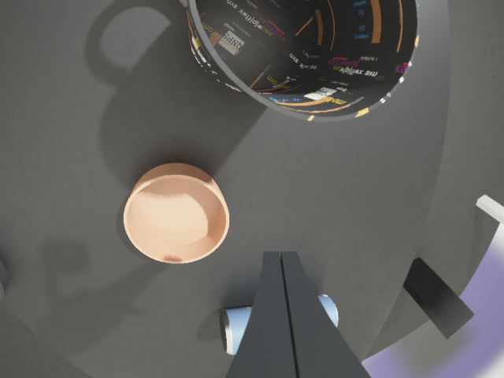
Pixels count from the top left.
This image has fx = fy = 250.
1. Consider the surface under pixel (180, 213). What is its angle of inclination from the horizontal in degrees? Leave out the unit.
0
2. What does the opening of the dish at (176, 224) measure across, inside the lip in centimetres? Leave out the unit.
7
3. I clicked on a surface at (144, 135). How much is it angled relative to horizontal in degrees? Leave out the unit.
0
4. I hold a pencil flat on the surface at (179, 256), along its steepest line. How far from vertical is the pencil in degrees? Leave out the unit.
1
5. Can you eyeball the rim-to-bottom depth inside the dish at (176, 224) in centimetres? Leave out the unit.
2
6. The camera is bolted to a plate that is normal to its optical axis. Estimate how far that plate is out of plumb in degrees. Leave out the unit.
59
